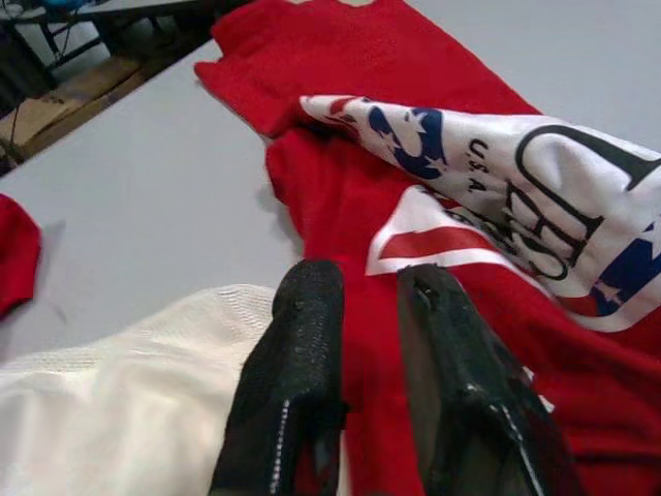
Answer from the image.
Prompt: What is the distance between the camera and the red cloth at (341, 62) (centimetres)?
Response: about 35.9 cm

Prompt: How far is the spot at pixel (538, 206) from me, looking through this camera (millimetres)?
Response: about 139 mm

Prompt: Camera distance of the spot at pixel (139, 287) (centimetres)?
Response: about 25.7 cm

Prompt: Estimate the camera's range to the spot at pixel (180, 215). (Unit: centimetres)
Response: about 29.8 cm

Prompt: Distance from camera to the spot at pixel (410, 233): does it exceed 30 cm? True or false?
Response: false

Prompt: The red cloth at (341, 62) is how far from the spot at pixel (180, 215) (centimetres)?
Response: about 19.2 cm

